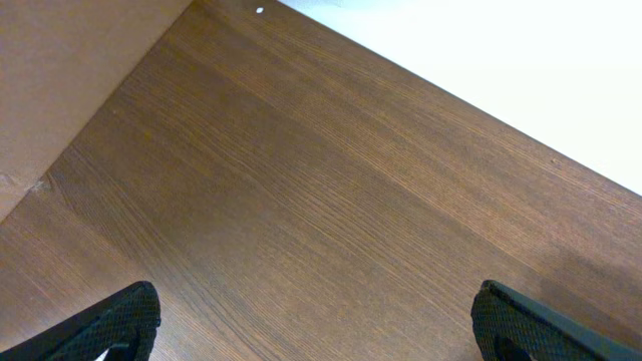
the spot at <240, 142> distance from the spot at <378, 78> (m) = 0.216
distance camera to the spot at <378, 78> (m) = 0.464
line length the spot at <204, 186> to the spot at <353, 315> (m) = 0.257
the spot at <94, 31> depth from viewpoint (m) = 0.426
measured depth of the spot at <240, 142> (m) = 0.455
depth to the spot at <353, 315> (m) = 0.388
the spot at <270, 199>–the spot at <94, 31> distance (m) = 0.321
